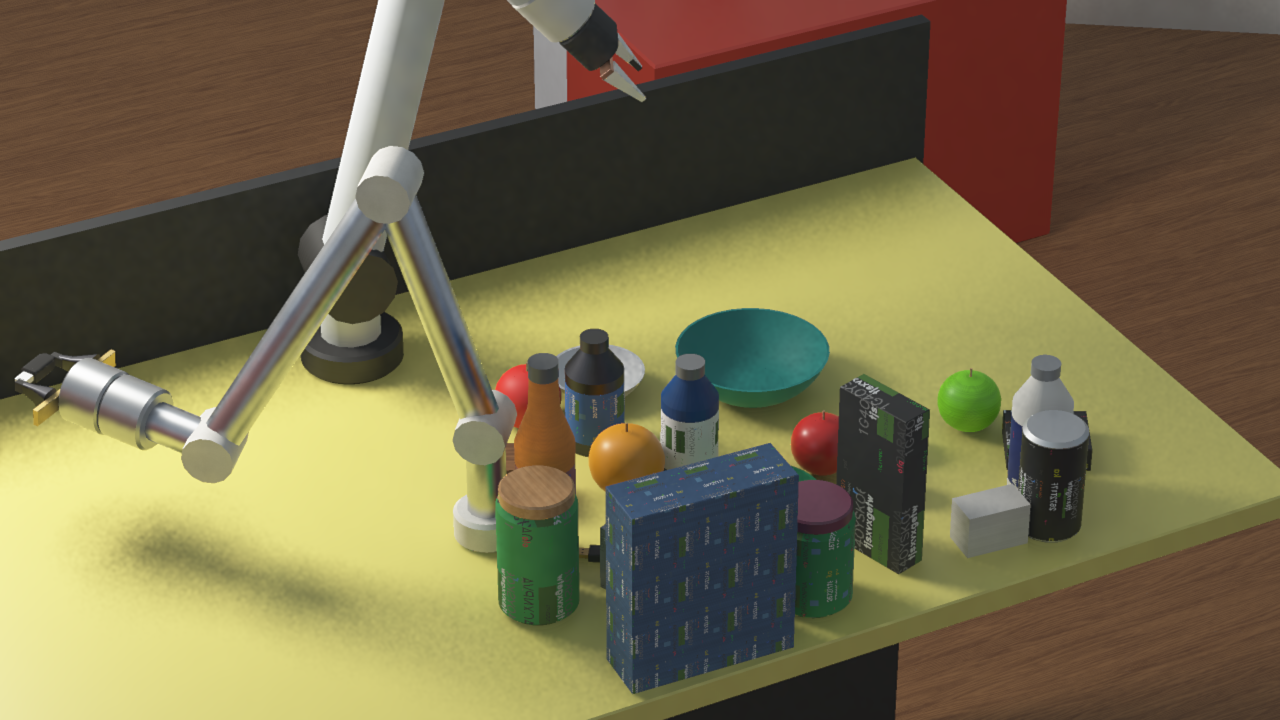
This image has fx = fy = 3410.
In the real scene, the box seen at [701, 567] and the can seen at [1054, 473] are separated by 0.4 metres, point to point.
The segment joining the jar seen at [537, 545] and the plug seen at [37, 368] has a length of 0.6 metres.
The plug seen at [37, 368] has a depth from the camera of 3.4 metres.
